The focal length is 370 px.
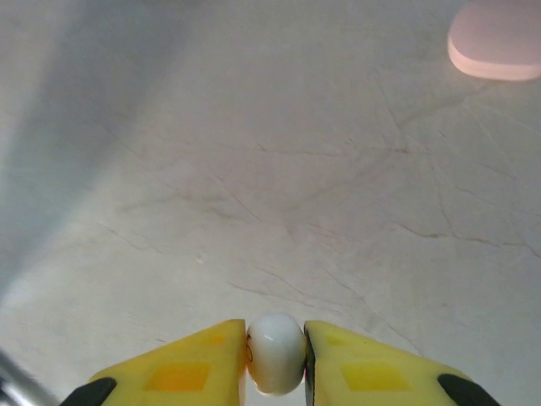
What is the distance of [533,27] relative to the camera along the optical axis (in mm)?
185

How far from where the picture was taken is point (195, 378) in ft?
0.227

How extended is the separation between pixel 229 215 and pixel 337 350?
0.656 feet

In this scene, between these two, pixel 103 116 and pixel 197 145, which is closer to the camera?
pixel 197 145

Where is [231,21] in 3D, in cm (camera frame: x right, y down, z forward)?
(-3.1, -14.5, 28.9)

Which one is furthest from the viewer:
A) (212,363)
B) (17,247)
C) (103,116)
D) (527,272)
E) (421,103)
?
(17,247)

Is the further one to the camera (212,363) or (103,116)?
(103,116)

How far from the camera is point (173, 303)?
274 millimetres

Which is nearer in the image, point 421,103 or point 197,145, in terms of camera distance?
point 421,103

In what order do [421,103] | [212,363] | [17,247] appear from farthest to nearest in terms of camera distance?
[17,247] → [421,103] → [212,363]

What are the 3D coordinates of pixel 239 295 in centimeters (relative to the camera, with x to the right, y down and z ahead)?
(-2.2, 6.5, 25.5)

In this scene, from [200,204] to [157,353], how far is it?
0.209 m

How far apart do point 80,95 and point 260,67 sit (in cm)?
18.9

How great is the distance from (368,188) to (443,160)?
0.046 metres

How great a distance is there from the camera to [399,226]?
22.1 centimetres

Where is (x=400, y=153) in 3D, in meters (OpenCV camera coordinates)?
(0.081, -0.031, 0.226)

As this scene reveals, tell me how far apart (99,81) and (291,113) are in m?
0.199

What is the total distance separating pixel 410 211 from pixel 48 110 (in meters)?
0.351

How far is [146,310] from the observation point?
28.3 cm

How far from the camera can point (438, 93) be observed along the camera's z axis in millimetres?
222

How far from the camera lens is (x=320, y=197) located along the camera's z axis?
0.793 ft

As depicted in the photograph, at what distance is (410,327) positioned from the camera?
0.692ft

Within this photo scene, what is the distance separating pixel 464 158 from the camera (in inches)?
8.35
